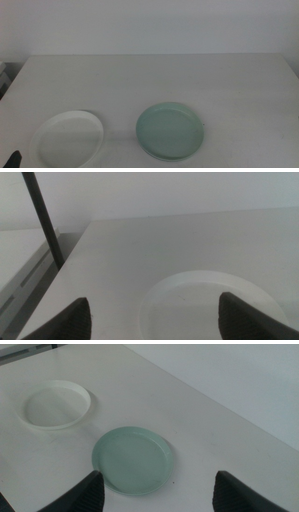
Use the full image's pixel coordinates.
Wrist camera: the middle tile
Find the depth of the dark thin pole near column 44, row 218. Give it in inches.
The distance between the lens and the dark thin pole near column 44, row 218 is 15.4 in.

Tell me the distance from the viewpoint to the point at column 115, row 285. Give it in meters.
Relative to the camera, the point at column 115, row 285 sits at a depth of 0.369 m.

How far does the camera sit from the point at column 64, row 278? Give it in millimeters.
Relative to the camera, the point at column 64, row 278 sits at a depth of 399 mm.

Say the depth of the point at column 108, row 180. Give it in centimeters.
The camera sees the point at column 108, row 180 at a depth of 56.8 cm.

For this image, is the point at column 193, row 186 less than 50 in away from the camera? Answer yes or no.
yes

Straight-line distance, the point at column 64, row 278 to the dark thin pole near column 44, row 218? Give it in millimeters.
The vector from the point at column 64, row 278 to the dark thin pole near column 44, row 218 has a length of 116 mm.

